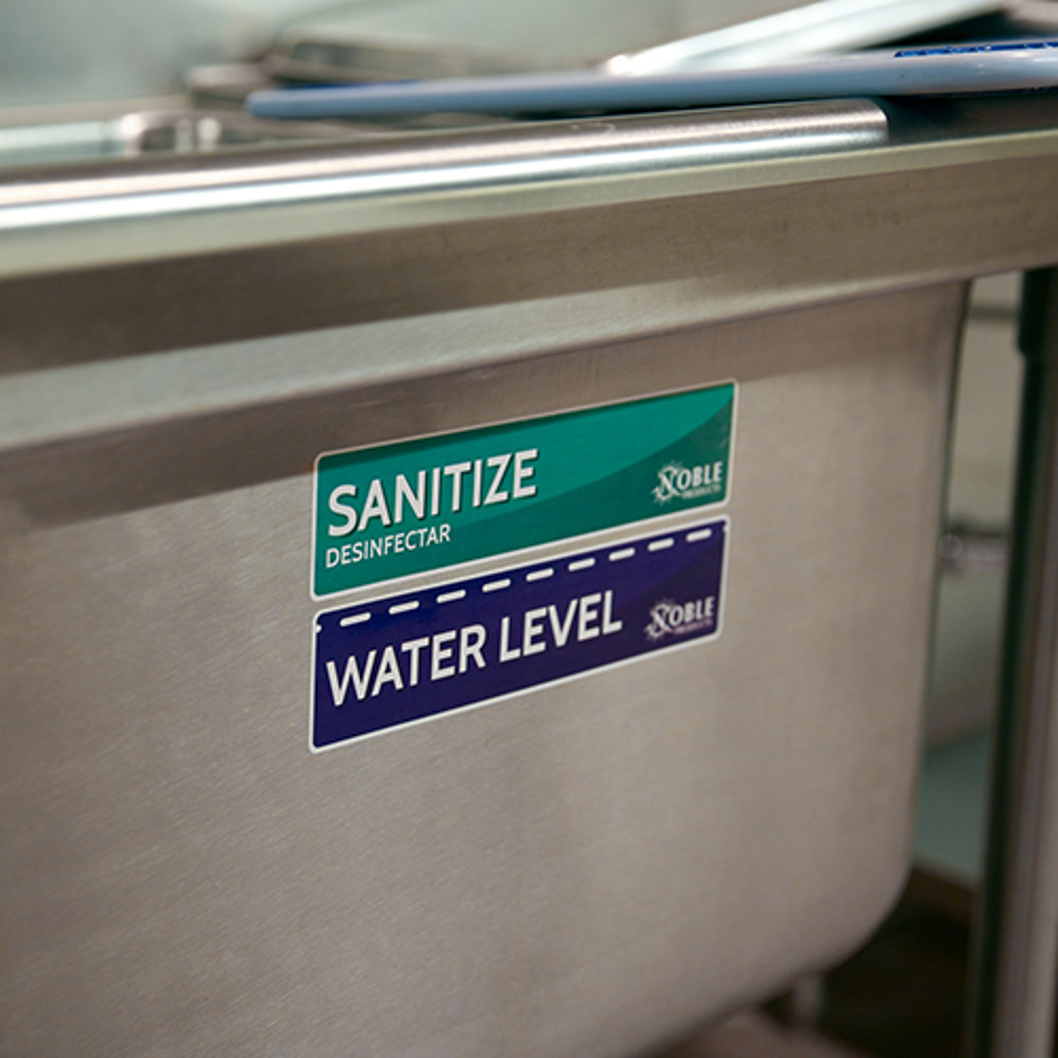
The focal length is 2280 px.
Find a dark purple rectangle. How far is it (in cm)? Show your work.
Location: (511, 629)
Edges: (316, 688), (722, 570)
Span in the image = √((722 - 316)² + (688 - 570)²) = 423 px
True span ≈ 19.1 cm
Distance from the camera = focal length × true span / span in the image = 2280 × 19.1 / 423 = 103.0 cm
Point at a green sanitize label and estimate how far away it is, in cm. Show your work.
Location: (517, 485)
Edges: (318, 532), (733, 430)
Span in the image = √((733 - 318)² + (532 - 430)²) = 427 px
True span ≈ 18.9 cm
Distance from the camera = focal length × true span / span in the image = 2280 × 18.9 / 427 = 100.9 cm
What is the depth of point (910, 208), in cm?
107.2
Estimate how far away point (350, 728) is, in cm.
99.0
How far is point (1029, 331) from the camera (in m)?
1.274
